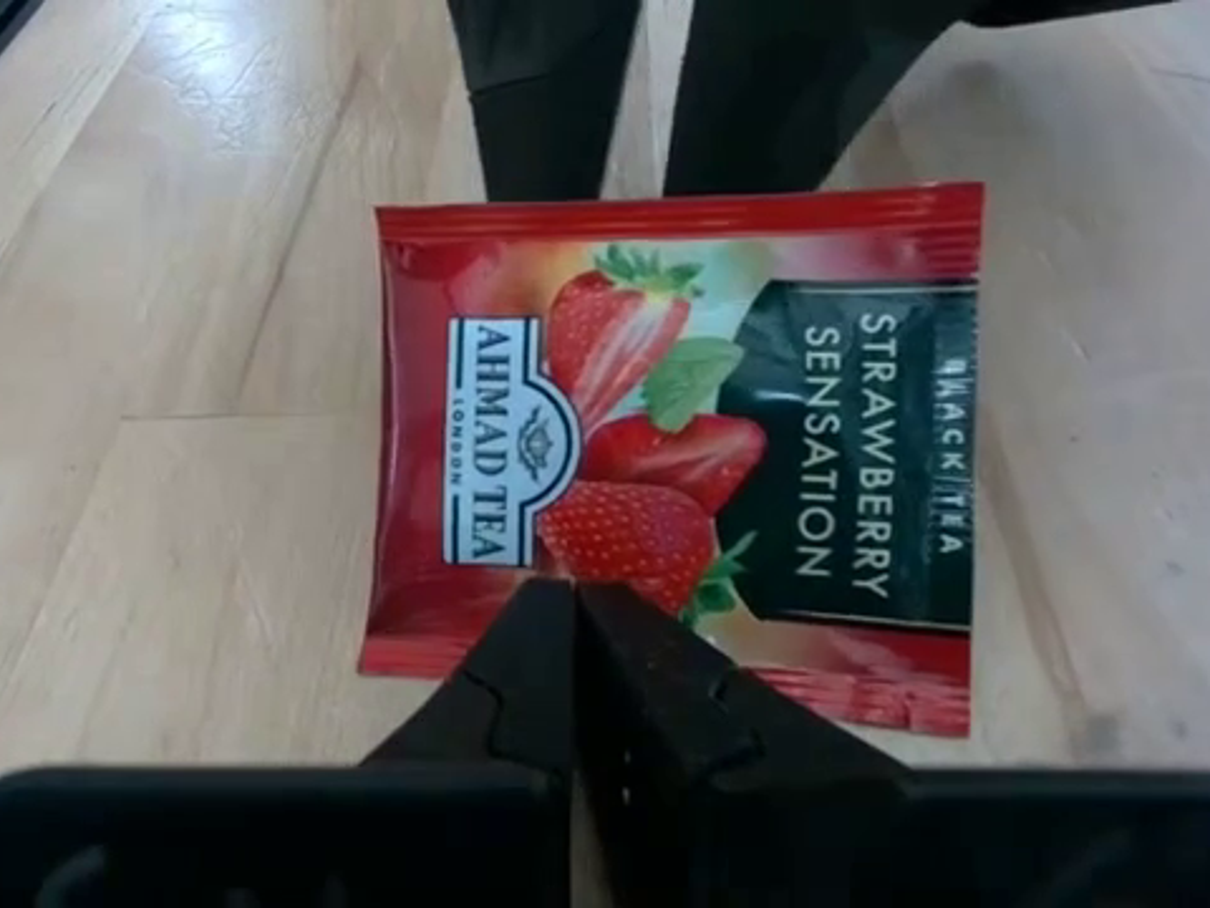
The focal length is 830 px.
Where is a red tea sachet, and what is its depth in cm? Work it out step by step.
Position in the image: (681, 452)
Endpoints: (385, 436), (972, 459)
Size in the image = sqrt((972 - 385)**2 + (459 - 436)**2) = 587 px
Real size ~ 7.2 cm
Distance = focal length * real size / size in the image = 830 * 7.2 / 587 = 10.2 cm
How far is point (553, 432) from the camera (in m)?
0.106
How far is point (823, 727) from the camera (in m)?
0.065
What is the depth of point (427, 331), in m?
0.108
